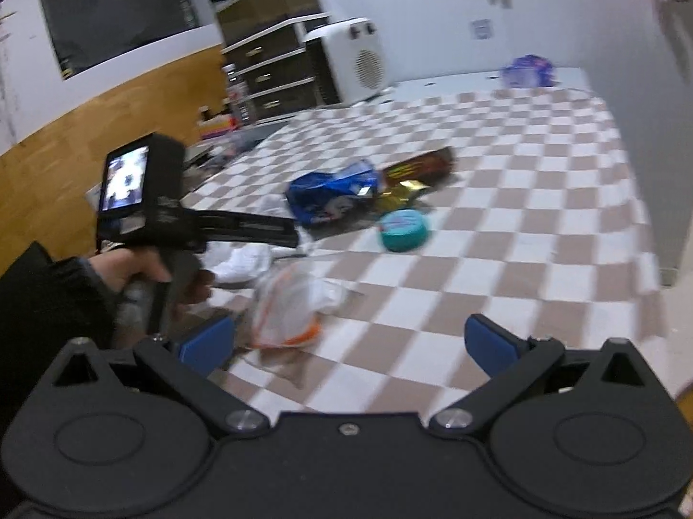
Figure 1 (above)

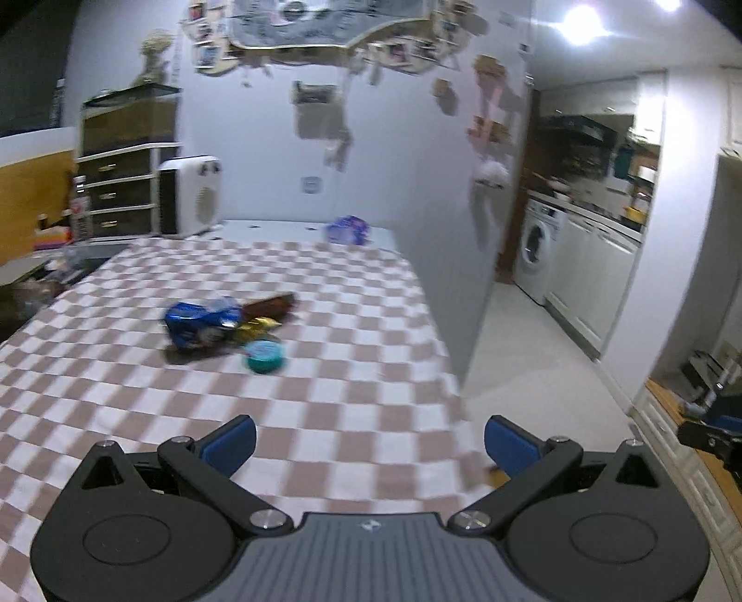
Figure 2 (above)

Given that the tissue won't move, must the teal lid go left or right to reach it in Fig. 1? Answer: left
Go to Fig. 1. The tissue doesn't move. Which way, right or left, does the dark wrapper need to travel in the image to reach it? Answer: left
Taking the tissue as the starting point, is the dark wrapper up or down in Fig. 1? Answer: up
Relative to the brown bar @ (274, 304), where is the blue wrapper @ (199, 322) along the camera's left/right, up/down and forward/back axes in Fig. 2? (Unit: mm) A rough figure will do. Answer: 73 to the left, then 29 down, then 85 back
